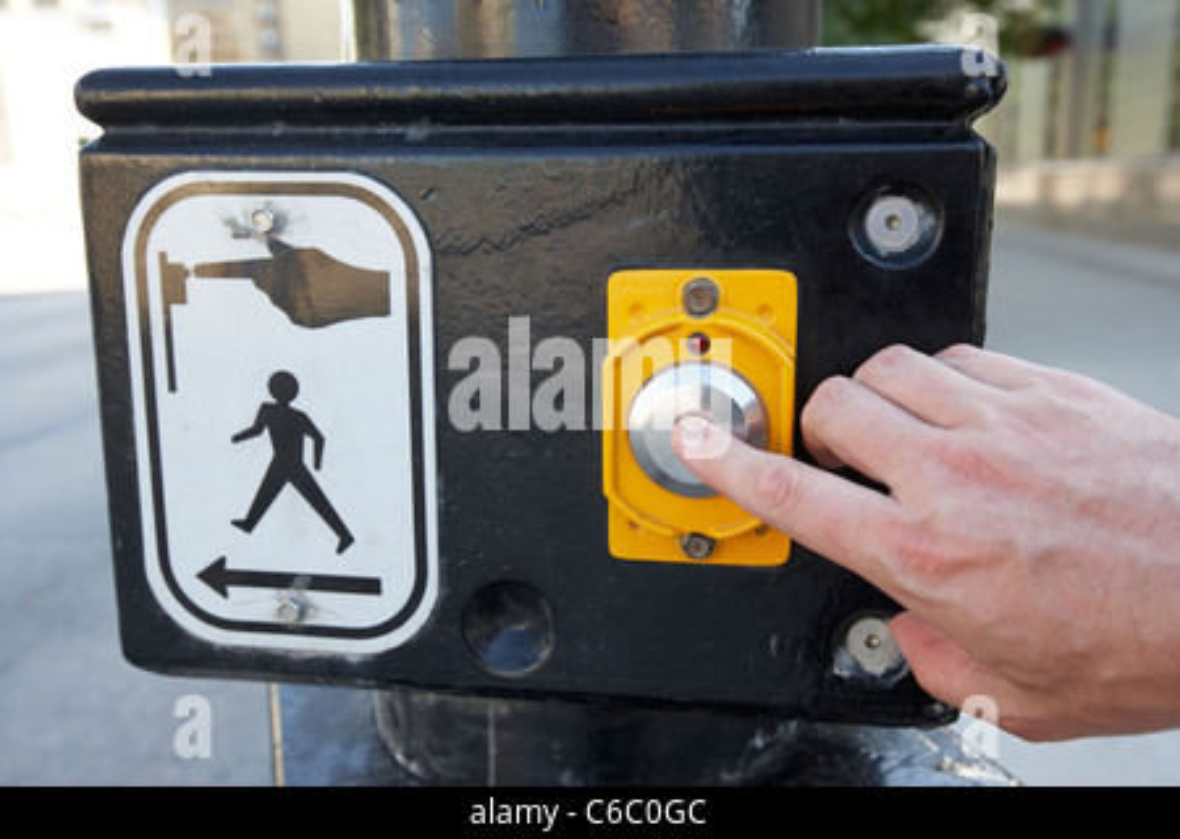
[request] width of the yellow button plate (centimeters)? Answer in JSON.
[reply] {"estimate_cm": 7.3}
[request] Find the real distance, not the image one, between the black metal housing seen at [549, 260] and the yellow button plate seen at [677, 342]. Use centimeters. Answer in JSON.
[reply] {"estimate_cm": 6.0}
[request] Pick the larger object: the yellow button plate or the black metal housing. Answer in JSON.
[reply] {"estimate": "black metal housing"}
